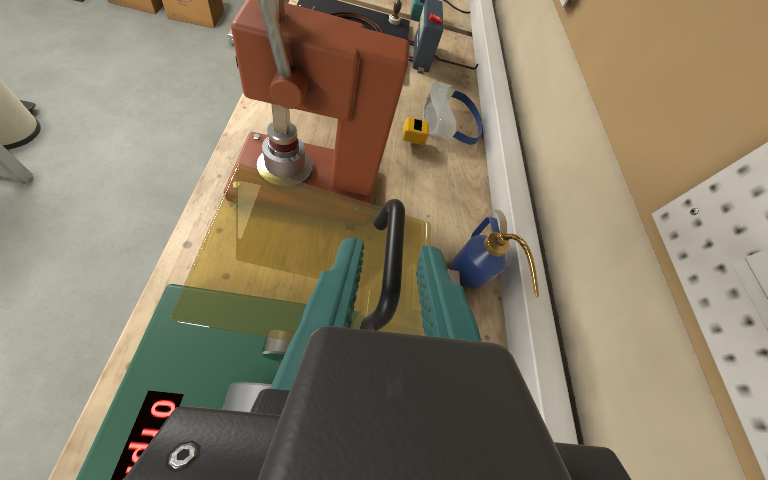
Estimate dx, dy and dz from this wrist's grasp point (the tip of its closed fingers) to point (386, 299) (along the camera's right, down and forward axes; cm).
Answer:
(-0.2, 2.0, -1.0)

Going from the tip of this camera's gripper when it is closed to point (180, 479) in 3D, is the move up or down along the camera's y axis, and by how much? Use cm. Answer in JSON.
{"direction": "down", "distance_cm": 2.6}

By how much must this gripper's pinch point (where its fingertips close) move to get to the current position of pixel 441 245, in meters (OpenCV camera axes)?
(0.110, 0.002, 0.467)

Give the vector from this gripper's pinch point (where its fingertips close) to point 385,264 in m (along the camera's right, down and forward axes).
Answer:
(-0.003, 0.004, 0.000)

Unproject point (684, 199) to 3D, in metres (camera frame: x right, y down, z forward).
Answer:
(0.320, -0.043, 0.342)

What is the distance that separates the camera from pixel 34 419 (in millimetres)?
1054

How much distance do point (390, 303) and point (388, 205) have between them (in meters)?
0.06

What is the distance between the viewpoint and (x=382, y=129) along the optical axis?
47.8cm

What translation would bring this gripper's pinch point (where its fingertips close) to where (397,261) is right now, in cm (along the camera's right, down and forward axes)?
(0.4, 0.2, -0.1)

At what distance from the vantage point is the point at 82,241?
4.471 feet

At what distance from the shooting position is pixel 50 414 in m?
1.07

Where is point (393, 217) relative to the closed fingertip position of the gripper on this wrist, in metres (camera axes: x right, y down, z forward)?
(0.002, -0.022, 0.014)

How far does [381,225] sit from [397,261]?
0.05 meters

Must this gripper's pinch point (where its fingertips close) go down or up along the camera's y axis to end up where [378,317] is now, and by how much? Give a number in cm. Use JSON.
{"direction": "down", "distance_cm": 3.0}

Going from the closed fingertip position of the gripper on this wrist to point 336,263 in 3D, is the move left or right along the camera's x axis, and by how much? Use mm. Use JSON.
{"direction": "left", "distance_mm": 24}

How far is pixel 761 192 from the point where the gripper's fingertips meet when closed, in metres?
0.35

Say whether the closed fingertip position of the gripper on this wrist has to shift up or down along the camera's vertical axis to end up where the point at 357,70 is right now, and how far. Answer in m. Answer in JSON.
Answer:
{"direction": "up", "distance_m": 0.218}

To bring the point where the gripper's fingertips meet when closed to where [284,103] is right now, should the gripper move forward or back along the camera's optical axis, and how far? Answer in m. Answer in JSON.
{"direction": "forward", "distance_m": 0.233}

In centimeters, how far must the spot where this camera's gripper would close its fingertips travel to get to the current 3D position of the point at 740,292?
33.1
